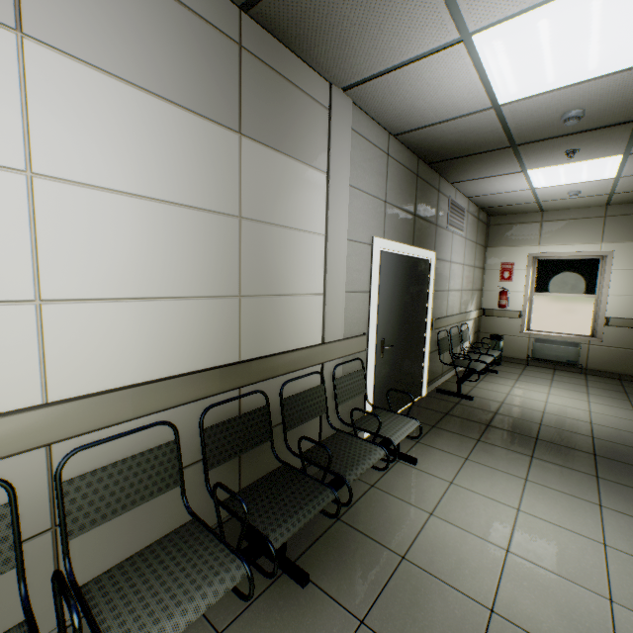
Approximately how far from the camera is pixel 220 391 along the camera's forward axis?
1.95m

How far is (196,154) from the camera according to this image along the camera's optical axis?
175 cm

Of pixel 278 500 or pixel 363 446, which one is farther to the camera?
pixel 363 446

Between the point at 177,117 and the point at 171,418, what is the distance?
1.62m

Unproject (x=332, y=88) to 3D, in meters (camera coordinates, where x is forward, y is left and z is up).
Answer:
(2.54, -0.13, 1.83)

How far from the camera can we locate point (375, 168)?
3.22m

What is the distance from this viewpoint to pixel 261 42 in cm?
201

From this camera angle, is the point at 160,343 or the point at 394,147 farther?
the point at 394,147

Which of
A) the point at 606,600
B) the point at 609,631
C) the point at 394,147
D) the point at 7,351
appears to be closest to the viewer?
the point at 7,351

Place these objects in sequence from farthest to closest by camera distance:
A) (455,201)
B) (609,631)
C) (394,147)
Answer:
(455,201), (394,147), (609,631)

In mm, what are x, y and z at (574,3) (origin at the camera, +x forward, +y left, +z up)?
(1755, -1429, 1736)

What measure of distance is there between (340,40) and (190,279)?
1840 millimetres

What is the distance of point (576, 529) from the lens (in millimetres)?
2273

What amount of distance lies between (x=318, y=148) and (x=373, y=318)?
174cm

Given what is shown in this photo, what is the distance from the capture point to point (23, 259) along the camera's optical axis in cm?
124

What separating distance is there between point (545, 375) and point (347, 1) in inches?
270

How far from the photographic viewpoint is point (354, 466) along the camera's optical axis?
2.17m

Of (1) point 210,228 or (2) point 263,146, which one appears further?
(2) point 263,146

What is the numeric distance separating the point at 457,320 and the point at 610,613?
14.9 ft

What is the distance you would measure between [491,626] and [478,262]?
21.3 feet

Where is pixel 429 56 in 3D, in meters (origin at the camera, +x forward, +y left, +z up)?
(2.20, -0.79, 1.80)

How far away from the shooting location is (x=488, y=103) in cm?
274

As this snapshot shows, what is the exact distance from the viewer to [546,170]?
14.1 ft
